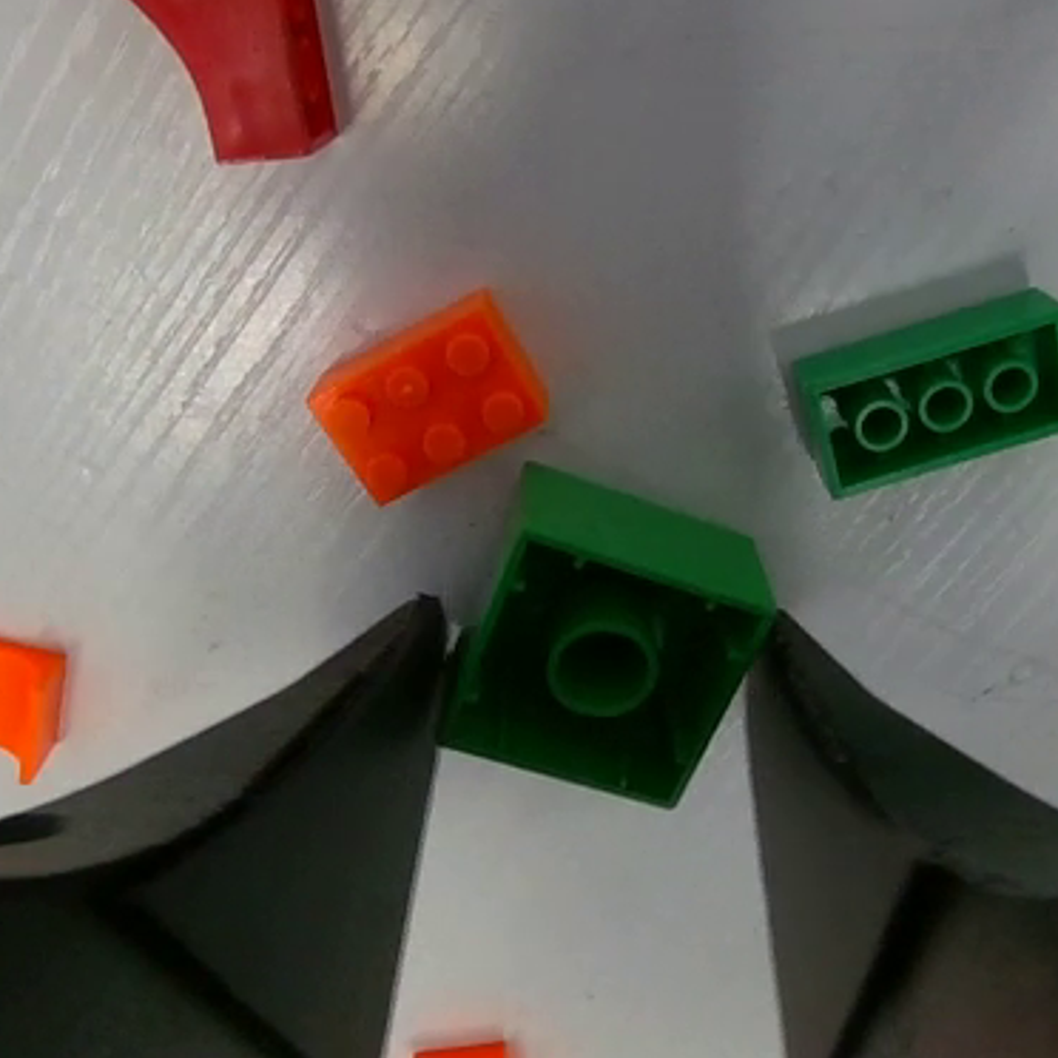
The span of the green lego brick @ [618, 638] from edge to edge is 0.031 meters.
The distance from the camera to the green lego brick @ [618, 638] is 0.136 meters.
